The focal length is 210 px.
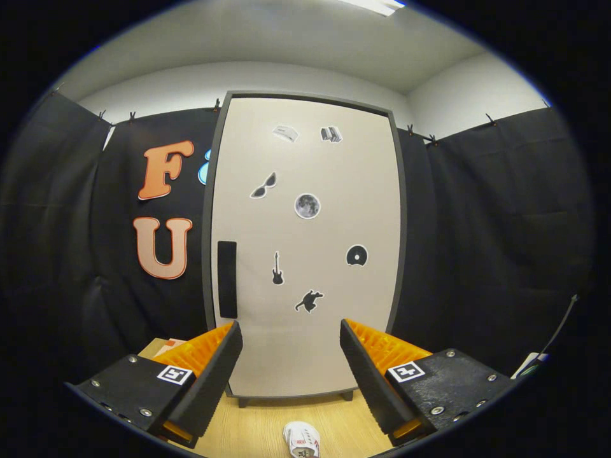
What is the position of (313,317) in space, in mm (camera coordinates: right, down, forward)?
(17, 176, 335)

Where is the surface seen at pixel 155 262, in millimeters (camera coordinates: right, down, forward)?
(-666, 166, 747)

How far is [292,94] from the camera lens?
0.33m

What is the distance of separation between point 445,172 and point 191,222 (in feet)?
4.59

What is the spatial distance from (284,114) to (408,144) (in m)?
1.10

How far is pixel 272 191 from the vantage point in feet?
1.08

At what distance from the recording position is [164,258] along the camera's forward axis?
0.76 metres

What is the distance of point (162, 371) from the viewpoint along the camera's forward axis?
0.05 metres

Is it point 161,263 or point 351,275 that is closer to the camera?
point 351,275

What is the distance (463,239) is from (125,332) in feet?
6.12

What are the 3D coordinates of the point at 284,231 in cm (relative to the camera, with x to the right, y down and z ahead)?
(-3.4, 0.5, 32.9)

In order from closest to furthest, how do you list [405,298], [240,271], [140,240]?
[240,271], [140,240], [405,298]

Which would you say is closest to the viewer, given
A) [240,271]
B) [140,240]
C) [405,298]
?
[240,271]

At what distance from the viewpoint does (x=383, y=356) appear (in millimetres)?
89

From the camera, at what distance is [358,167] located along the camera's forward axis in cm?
35.7

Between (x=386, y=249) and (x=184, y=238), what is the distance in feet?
2.55

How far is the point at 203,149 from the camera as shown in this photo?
802 mm

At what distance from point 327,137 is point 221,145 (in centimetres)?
19.0

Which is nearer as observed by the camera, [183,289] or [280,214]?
[280,214]

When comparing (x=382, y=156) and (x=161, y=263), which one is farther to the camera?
(x=161, y=263)

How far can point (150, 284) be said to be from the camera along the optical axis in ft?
2.41

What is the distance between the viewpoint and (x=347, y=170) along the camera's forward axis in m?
0.35

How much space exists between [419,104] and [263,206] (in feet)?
6.02
